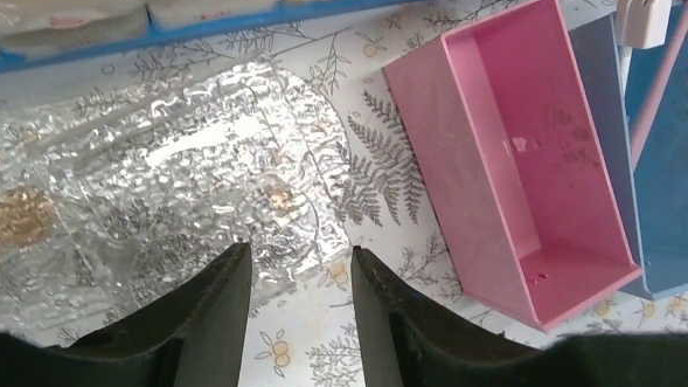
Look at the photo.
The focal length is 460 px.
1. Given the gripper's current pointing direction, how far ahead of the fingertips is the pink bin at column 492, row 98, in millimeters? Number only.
170
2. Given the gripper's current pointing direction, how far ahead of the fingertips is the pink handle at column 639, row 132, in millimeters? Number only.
140
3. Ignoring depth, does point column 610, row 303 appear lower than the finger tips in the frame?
yes
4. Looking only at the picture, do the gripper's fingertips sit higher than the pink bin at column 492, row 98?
no
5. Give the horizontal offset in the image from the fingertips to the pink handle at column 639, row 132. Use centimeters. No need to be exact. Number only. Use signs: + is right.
22
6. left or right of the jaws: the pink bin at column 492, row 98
right
